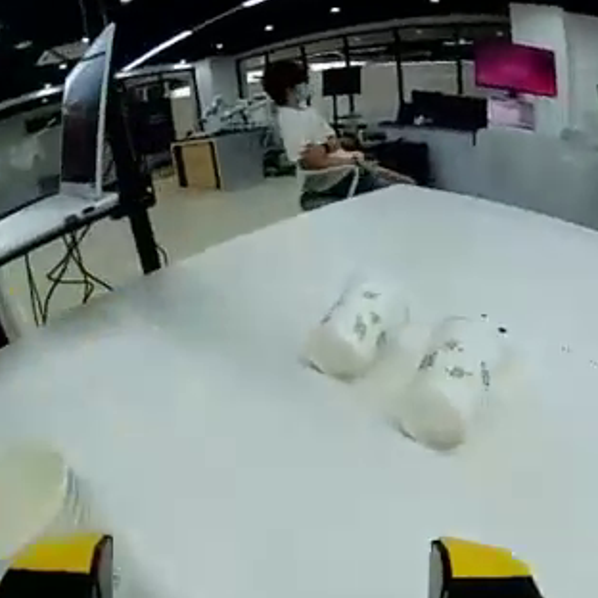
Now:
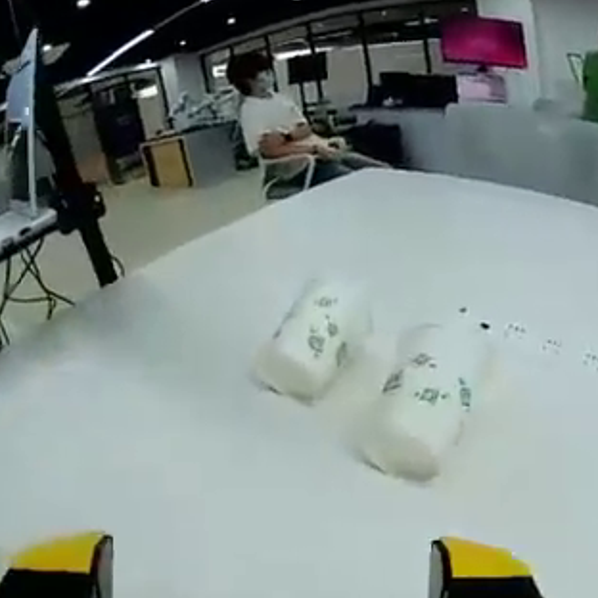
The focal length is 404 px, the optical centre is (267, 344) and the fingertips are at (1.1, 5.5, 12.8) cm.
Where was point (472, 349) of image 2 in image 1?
[492, 347]
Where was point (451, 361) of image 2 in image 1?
[475, 349]
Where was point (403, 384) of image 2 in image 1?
[435, 363]
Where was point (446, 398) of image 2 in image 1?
[471, 376]
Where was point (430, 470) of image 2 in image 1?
[456, 438]
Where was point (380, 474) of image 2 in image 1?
[413, 442]
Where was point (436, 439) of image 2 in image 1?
[462, 408]
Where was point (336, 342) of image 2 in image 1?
[377, 330]
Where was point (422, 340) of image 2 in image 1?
[452, 329]
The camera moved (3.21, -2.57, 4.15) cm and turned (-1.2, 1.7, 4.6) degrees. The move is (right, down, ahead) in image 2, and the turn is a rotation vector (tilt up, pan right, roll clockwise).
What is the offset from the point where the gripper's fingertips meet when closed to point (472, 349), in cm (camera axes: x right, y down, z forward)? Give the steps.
In image 1: (492, 347)
Lens distortion: too large to triangulate
Estimated depth: about 24.8 cm
Right of the camera: about 13.8 cm
Down from the camera: about 0.3 cm
From the fingertips = (right, down, depth) - fingertips = (13.8, 0.3, 24.8) - (1.1, 5.5, 12.8) = (12.7, -5.2, 12.0) cm
Would closing now pinch that exact spot? no
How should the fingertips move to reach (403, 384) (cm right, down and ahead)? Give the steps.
In image 1: (435, 363)
Lens distortion: small
Corrected for the turn = (435, 363) rotated by (1.2, -1.7, -4.6) degrees = (422, 341)
Parallax in y = 341 - 384 = -43 px
Pixels from centre = 341 - 344 = -3 px
Depth = (focal length * move down - pixels from centre * move ahead) / parallax = (404 * (-2.57) - (-3) * 4.15) / (-43) = (-1038.28 - (-12.45)) / (-43) = -1025.83 / (-43) = 23.9 cm
Right of the camera: about 8.4 cm
Down from the camera: about 2.4 cm
From the fingertips = (right, down, depth) - fingertips = (8.4, 2.4, 23.9) - (1.1, 5.5, 12.8) = (7.3, -3.1, 11.1) cm
Would closing now pinch that exact spot? no
